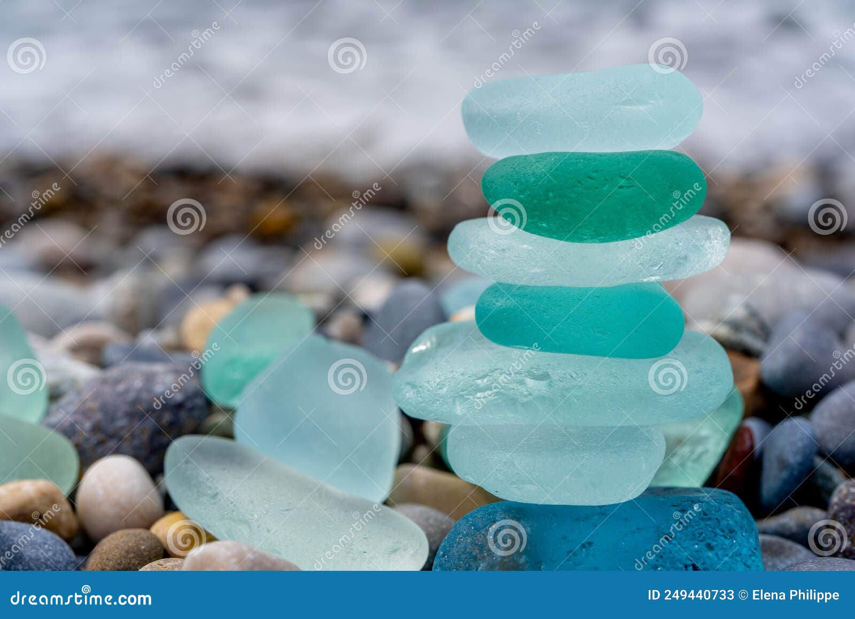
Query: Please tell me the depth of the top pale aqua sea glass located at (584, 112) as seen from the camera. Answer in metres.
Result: Somewhere near 0.121 metres.
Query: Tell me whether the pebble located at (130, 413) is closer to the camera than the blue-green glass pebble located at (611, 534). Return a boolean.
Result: False
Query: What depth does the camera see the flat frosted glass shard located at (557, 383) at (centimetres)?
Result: The flat frosted glass shard located at (557, 383) sits about 12.2 centimetres away.
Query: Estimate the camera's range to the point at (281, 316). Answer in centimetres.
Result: 19.3 centimetres.
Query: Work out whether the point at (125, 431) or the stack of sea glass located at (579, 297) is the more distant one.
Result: Farther: the point at (125, 431)
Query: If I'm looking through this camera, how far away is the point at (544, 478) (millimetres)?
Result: Its depth is about 119 millimetres.
